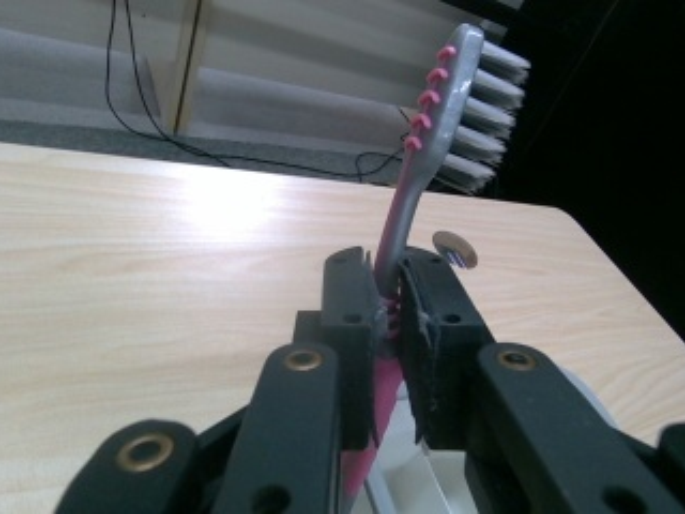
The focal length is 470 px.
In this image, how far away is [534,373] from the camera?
6.7 centimetres

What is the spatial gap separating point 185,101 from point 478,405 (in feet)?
5.009

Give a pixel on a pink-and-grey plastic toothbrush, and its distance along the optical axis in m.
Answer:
(442, 129), 0.090 m

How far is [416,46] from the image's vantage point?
1.607 meters

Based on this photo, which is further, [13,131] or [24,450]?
[13,131]

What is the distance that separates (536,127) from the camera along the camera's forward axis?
1439 mm

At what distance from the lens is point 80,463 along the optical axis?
0.669 feet

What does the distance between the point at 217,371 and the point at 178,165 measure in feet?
0.615

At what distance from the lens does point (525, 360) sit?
7.1 centimetres

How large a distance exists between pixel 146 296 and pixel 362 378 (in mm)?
231

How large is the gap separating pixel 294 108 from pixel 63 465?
5.366 feet

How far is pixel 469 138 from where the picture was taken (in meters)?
0.092

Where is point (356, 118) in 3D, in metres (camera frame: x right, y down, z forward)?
(0.057, -0.562, 1.893)

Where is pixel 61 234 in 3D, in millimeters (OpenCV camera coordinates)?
(-173, -14, 283)

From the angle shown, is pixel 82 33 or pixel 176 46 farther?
pixel 176 46

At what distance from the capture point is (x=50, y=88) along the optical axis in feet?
4.170

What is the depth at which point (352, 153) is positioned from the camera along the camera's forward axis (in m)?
1.940

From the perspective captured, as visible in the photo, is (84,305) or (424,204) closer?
(84,305)
